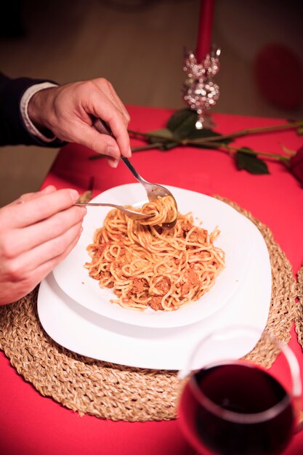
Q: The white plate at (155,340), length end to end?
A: roughly 225 mm
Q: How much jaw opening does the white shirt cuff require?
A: roughly 70 mm
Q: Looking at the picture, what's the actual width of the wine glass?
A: roughly 95 mm
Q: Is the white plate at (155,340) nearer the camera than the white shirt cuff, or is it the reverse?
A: the white plate
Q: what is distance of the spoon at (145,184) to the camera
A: roughly 864 mm
